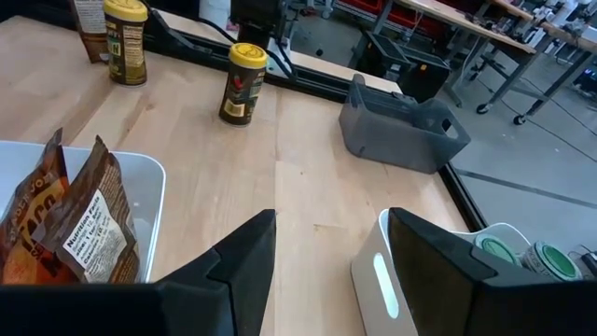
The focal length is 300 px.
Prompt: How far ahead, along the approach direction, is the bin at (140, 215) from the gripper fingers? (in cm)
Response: 15.8

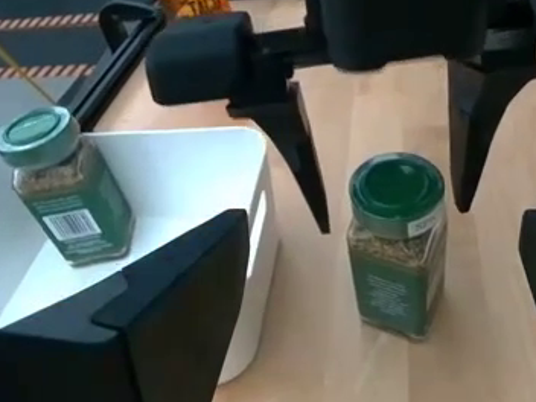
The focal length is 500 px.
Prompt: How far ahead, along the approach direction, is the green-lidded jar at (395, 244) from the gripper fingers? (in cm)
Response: 10.7

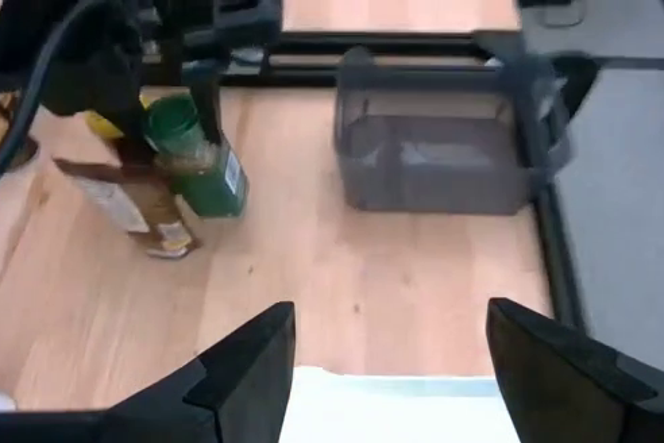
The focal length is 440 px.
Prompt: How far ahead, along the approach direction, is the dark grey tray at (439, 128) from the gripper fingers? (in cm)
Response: 39.1

